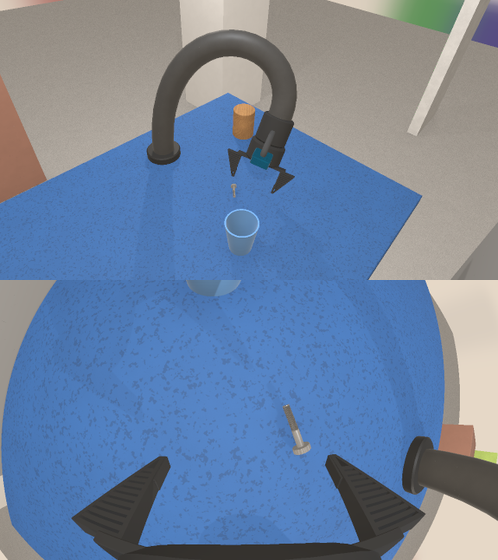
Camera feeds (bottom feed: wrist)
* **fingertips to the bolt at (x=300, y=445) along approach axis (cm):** 2.7
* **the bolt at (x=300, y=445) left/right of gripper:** right
